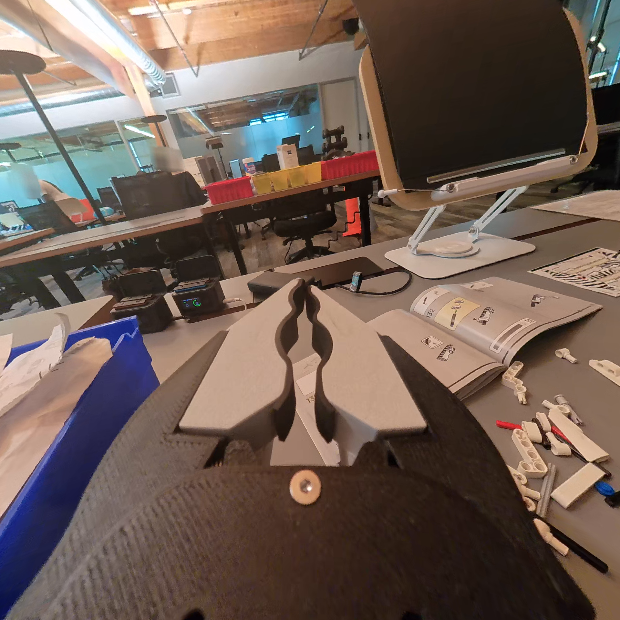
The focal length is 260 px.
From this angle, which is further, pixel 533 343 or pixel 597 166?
pixel 597 166

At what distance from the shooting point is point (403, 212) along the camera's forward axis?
12.350ft

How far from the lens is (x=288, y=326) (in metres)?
0.101

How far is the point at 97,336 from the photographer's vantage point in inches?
10.15

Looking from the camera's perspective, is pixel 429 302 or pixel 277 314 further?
pixel 429 302

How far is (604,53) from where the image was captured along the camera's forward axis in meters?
4.265

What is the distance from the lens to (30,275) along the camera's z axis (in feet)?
5.184

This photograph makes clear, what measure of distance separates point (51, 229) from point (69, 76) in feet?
15.145

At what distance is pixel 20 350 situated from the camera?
241 millimetres

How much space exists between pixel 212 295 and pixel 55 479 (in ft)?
1.105

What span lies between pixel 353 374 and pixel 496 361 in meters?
0.235

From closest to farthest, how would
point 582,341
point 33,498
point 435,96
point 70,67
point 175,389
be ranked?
point 175,389, point 33,498, point 582,341, point 435,96, point 70,67

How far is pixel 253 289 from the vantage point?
0.507 m

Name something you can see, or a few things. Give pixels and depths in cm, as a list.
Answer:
- blue bin [83, 402]: 16.2 cm
- white stand [462, 260]: 47.1 cm
- sticker sheet [580, 272]: 37.6 cm
- open instruction booklet [486, 322]: 27.4 cm

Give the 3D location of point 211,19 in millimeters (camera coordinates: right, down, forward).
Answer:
(-1705, -4997, 4480)

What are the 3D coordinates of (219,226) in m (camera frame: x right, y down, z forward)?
(-1.180, -1.079, 3.377)

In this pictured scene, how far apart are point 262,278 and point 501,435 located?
1.400 ft

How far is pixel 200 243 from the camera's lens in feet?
6.087
